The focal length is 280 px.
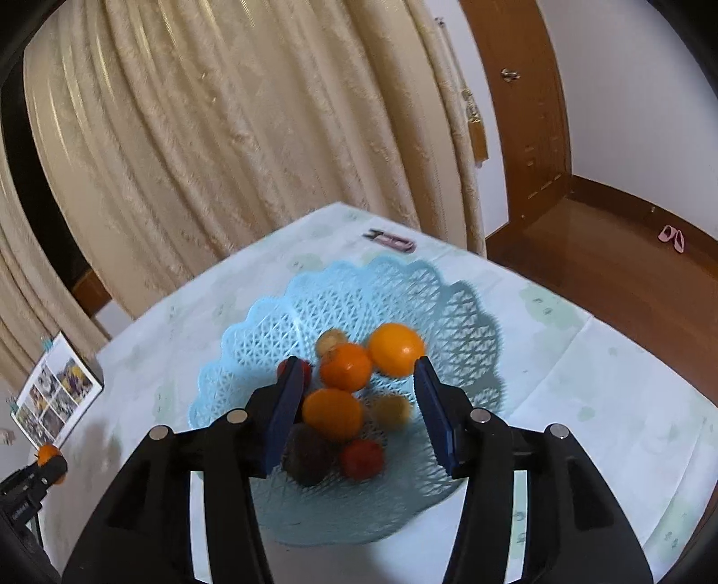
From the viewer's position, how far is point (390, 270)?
0.740 ft

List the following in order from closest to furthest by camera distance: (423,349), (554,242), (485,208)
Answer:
(423,349) < (485,208) < (554,242)

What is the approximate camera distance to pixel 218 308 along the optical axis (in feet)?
1.243

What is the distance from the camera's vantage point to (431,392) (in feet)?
0.300

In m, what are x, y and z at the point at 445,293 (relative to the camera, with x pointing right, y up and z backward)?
(0.063, 0.001, -0.189)

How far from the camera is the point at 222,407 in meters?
0.181

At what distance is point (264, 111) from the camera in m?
0.588

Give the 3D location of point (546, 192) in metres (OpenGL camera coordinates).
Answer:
(1.283, 0.685, -1.439)

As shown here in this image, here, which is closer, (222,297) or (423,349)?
(423,349)

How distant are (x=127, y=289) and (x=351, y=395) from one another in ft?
2.407

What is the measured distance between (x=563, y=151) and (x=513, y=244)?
941 millimetres

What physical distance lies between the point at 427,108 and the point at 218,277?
0.734 m

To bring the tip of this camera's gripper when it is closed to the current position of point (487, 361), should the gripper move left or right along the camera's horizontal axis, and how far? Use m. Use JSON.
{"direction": "right", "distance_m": 0.071}

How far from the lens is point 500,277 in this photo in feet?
0.792

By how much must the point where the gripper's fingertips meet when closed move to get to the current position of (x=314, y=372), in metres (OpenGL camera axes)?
(-0.035, -0.028, -0.093)

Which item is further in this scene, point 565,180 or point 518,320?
point 565,180

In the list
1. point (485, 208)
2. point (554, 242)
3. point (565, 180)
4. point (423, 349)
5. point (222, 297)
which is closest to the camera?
point (423, 349)

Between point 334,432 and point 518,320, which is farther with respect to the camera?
point 518,320

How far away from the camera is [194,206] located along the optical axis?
537 mm

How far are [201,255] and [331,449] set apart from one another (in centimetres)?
71.5

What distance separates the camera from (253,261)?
457 mm

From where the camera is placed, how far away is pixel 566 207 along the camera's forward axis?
1.536m

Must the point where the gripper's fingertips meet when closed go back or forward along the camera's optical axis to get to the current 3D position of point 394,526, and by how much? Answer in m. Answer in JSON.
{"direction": "back", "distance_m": 0.047}

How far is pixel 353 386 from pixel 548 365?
0.464 feet

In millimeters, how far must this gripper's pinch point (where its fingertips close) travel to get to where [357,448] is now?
54

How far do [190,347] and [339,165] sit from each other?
23.42 inches

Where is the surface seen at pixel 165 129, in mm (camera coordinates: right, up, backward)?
(-415, 359, -411)
